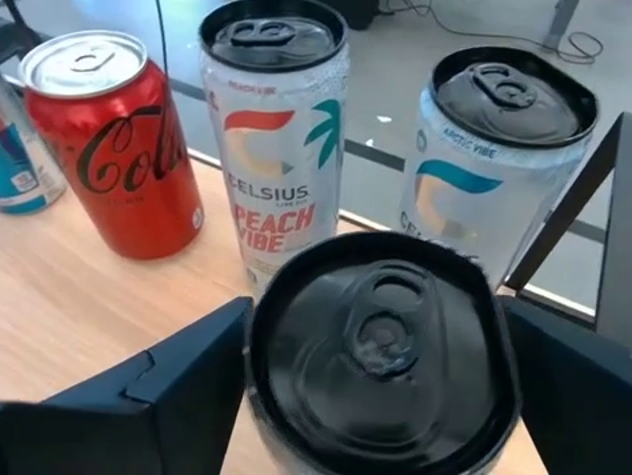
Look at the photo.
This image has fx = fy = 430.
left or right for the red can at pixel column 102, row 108 left
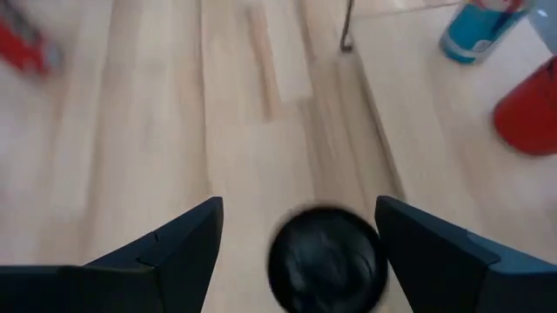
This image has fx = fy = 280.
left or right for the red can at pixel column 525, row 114 right
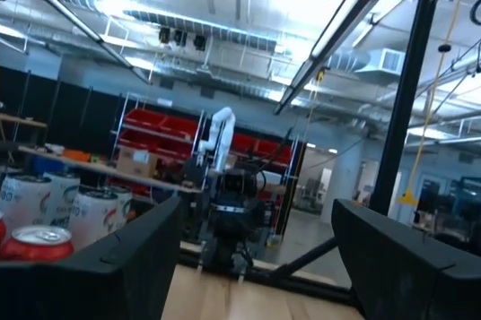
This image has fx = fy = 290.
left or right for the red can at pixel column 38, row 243 left
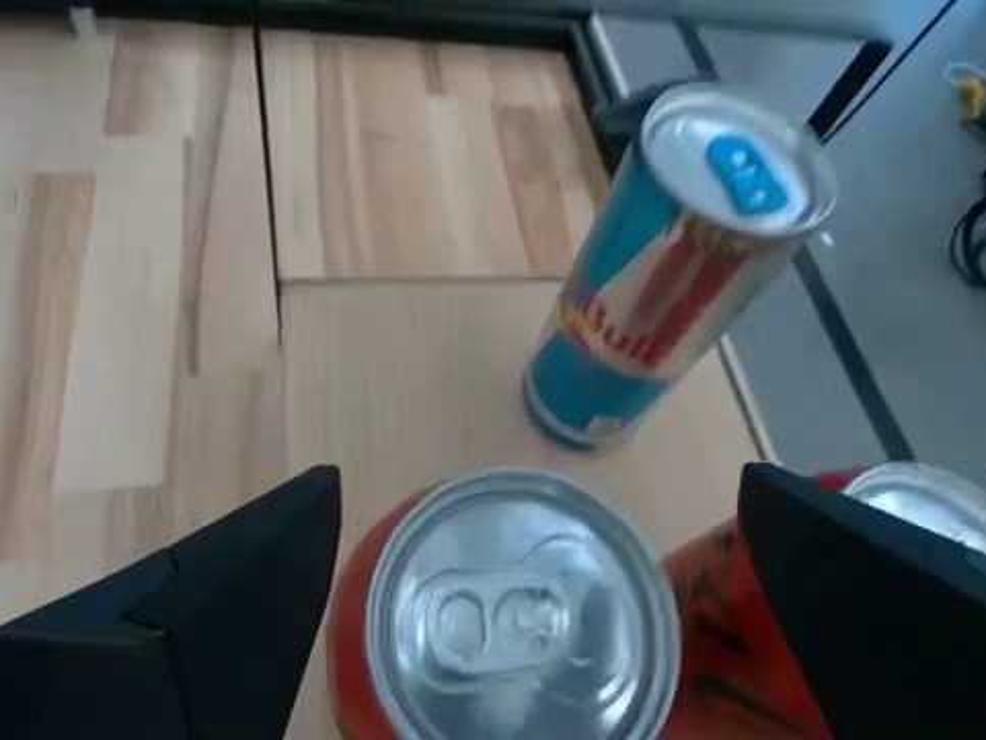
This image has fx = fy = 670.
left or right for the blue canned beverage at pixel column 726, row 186 right
